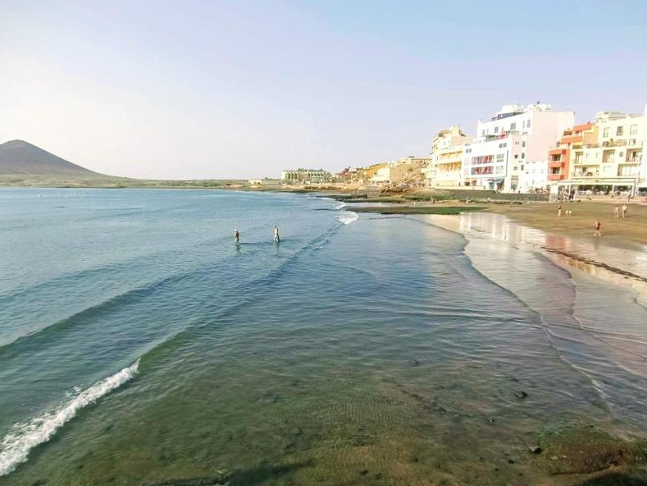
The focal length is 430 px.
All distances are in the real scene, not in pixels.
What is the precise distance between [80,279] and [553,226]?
4363cm

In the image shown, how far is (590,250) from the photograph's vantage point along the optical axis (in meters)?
30.6

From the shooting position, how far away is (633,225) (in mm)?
42011

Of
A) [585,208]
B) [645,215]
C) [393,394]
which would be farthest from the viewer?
[585,208]

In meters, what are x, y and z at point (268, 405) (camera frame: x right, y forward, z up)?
(-1.33, 10.46, -3.94)

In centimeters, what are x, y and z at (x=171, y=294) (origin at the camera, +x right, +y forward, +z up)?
(-768, 2221, -264)

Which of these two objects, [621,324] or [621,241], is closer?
[621,324]

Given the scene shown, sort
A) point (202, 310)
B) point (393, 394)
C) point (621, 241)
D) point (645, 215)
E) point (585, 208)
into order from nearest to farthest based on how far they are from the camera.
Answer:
point (393, 394)
point (202, 310)
point (621, 241)
point (645, 215)
point (585, 208)

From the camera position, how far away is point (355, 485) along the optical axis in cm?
736

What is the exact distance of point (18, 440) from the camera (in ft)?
30.9

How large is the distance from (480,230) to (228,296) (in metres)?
33.5

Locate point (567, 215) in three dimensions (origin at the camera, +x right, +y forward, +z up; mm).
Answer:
(31659, 54875, 3458)

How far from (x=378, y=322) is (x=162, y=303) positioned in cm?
1039

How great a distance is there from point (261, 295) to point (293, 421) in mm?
12228

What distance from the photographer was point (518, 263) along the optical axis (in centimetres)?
2747

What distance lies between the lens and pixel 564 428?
8676mm

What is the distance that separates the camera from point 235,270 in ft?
92.6

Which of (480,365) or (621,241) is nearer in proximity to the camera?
(480,365)

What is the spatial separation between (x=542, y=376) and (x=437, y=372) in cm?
274

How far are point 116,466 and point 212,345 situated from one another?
6.54 meters

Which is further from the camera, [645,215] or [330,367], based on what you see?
[645,215]

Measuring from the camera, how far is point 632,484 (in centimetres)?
688

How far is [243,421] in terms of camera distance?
9728 millimetres
